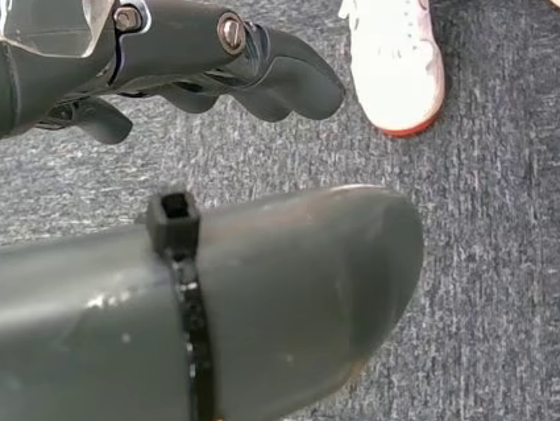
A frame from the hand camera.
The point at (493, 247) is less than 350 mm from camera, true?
no
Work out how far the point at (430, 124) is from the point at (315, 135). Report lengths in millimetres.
132 mm
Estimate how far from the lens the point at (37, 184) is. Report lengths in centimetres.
87 cm
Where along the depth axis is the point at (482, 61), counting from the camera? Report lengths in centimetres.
68 cm
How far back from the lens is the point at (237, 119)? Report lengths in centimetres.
77 cm
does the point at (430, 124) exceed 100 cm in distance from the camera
no
